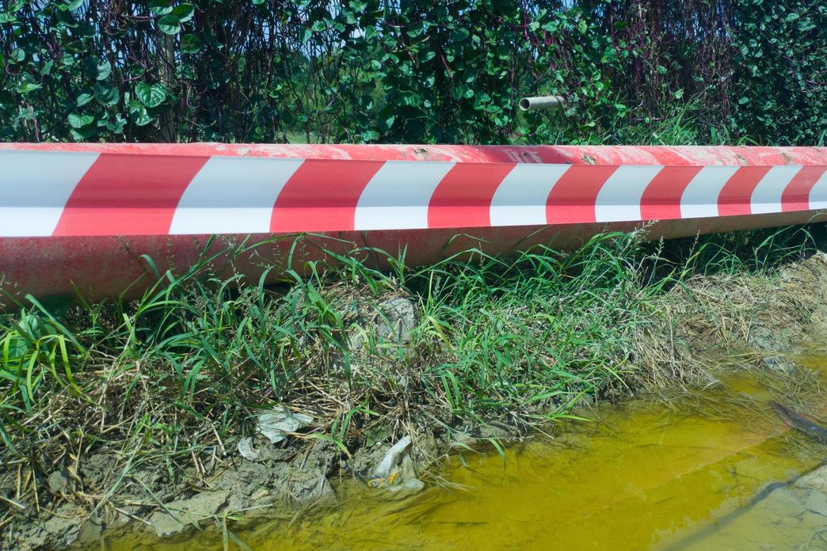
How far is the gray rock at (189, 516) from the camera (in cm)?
227.5
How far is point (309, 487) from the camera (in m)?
2.457
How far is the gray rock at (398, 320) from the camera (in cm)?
306.4
